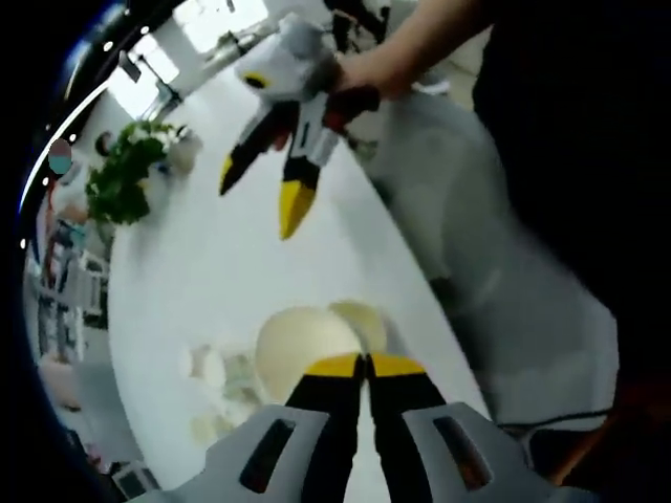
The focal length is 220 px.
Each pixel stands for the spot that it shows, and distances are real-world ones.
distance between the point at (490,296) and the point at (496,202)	109 millimeters.
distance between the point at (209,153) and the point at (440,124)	640 millimeters.
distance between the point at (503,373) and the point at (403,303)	166 millimeters.
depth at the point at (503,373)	206 millimeters.
